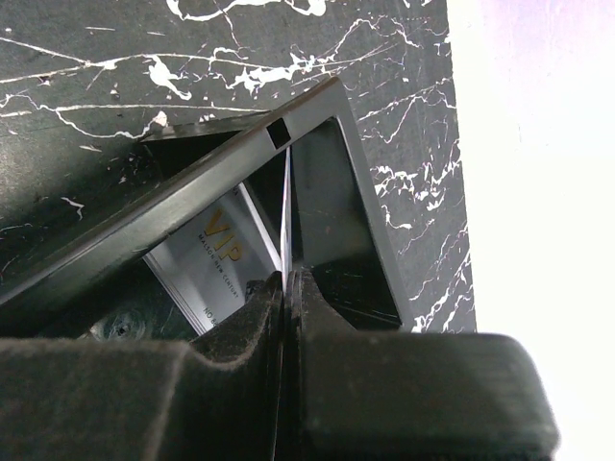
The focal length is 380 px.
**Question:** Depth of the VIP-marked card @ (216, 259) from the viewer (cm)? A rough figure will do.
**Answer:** 17

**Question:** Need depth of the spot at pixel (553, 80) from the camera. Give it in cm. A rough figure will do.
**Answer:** 32

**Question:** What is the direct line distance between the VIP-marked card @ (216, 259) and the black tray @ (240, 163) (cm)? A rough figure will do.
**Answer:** 9

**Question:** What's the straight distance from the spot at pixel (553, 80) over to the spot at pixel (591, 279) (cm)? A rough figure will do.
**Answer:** 20

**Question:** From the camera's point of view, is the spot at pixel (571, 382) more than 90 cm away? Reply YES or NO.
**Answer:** NO.

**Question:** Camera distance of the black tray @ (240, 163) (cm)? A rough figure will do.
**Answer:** 10

